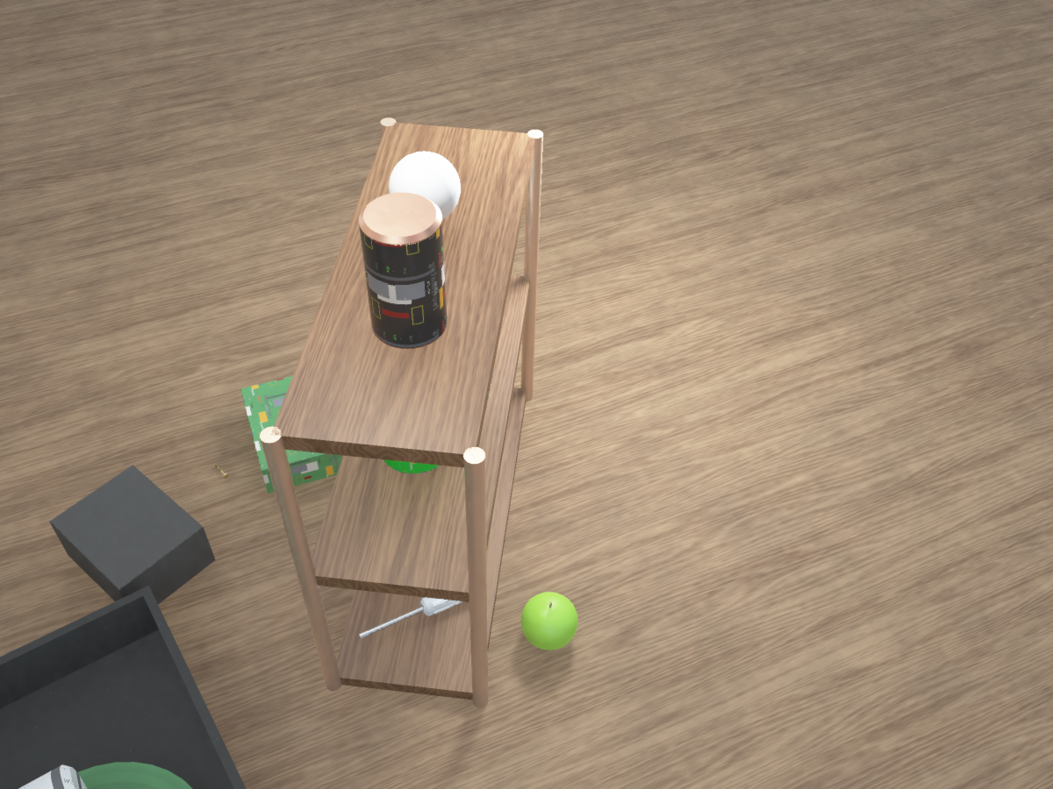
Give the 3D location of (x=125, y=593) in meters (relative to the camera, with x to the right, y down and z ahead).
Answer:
(-0.447, 0.222, 1.112)

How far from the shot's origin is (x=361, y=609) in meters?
1.151

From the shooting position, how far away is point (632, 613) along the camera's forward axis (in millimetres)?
1176

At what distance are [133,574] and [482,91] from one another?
1208 mm

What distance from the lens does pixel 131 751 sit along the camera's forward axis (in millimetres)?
1047

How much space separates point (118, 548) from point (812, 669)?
0.799 meters

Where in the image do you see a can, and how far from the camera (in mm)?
(404, 269), 793 mm

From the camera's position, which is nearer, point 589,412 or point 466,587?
point 466,587

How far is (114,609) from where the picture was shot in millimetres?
1079

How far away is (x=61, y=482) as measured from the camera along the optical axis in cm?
128.6

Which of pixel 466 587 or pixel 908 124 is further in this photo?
pixel 908 124

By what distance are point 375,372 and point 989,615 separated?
0.807 meters

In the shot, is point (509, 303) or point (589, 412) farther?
point (589, 412)

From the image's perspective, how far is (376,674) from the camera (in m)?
1.097

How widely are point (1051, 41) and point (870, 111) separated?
547 mm

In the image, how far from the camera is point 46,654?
1.062 meters

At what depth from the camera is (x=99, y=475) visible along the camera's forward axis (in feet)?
4.250

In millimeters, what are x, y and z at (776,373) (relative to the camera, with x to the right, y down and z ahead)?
(362, -30, 1449)
